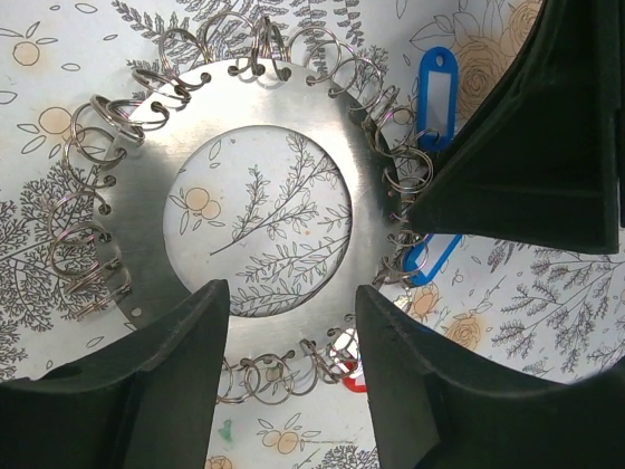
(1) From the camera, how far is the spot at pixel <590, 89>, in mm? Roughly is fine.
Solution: Approximately 130 millimeters.
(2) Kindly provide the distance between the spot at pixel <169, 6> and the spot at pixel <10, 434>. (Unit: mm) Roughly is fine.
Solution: Approximately 167 millimeters.
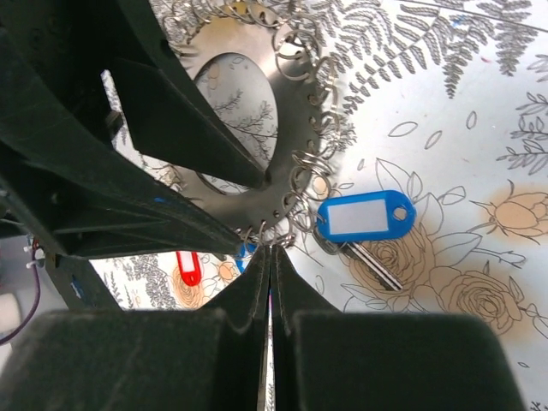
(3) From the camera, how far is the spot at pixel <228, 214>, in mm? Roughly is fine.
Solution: Approximately 221 millimeters.
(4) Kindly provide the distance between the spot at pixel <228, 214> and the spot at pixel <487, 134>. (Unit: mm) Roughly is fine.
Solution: Approximately 150 millimeters.
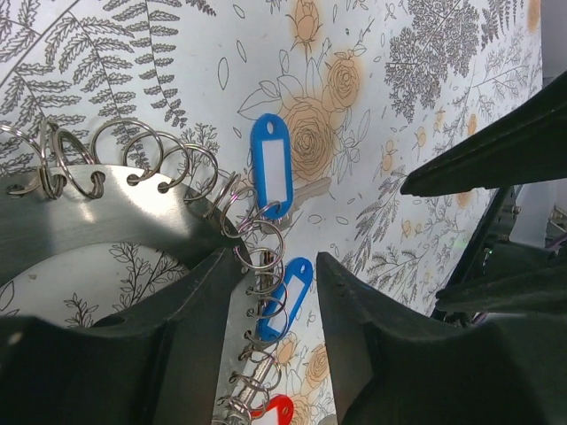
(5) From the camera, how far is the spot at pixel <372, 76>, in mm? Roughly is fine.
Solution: Approximately 206 millimeters.
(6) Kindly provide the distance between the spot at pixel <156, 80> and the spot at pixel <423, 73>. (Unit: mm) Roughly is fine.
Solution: Approximately 197 millimeters.
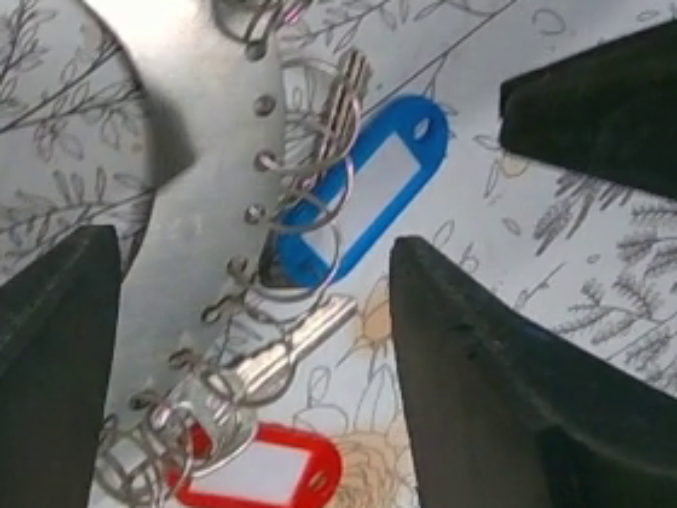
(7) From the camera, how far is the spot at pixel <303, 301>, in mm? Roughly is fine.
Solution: Approximately 214 millimeters.
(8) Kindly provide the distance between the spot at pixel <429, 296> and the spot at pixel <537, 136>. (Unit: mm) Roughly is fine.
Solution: Approximately 25 millimeters.
